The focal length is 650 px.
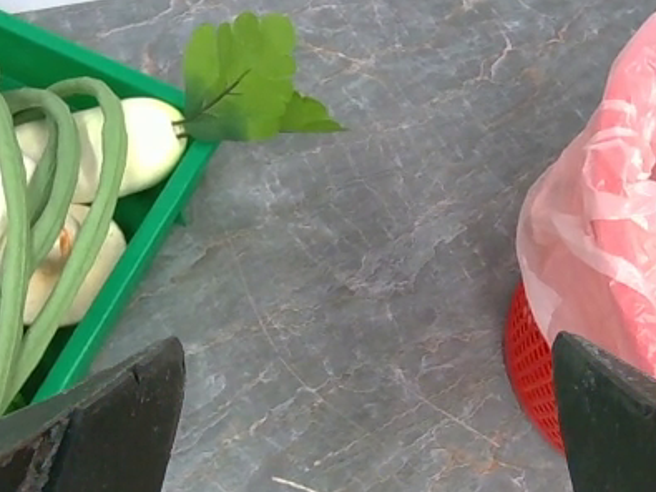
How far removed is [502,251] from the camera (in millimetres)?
456

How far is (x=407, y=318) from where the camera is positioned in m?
0.433

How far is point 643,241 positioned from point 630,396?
14.1 centimetres

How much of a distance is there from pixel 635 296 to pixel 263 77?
225 millimetres

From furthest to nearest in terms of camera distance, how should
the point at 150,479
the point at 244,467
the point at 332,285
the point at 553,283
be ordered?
the point at 332,285 → the point at 244,467 → the point at 553,283 → the point at 150,479

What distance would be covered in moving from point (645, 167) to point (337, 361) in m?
0.236

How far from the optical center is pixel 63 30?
491mm

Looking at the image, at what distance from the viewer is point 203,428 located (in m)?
0.397

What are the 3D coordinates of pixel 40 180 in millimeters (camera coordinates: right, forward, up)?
(-147, 347, 33)

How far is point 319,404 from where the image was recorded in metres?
0.408

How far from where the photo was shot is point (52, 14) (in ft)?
1.625

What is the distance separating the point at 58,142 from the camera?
35.4cm

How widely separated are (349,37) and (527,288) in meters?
0.319

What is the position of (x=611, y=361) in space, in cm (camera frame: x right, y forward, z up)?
(5.4, 12.0, -2.2)

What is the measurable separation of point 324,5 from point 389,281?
23.2cm

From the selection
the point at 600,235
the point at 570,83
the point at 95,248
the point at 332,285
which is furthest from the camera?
the point at 570,83

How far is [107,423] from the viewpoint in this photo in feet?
0.354

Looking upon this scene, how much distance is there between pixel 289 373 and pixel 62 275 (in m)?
0.151

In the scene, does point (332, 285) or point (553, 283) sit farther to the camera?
point (332, 285)

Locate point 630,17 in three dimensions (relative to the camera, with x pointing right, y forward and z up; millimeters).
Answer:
(260, 547, 197)

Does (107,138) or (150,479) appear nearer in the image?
(150,479)

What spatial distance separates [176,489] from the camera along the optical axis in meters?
0.384

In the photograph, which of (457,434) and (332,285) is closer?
(457,434)
